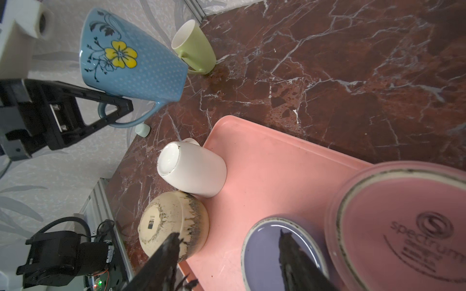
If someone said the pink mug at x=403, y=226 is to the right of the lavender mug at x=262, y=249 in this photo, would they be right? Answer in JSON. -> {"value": "yes"}
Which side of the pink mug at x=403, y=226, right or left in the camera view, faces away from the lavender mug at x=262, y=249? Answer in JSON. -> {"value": "right"}
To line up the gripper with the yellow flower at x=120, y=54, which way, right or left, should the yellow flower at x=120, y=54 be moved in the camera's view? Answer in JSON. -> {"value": "right"}
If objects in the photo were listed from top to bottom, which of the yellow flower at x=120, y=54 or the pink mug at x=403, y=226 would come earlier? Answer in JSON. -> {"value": "the yellow flower"}
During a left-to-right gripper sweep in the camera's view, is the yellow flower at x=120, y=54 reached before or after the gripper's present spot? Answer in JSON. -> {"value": "before"}
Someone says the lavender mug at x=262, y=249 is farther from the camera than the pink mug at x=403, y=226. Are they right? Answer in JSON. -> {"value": "yes"}
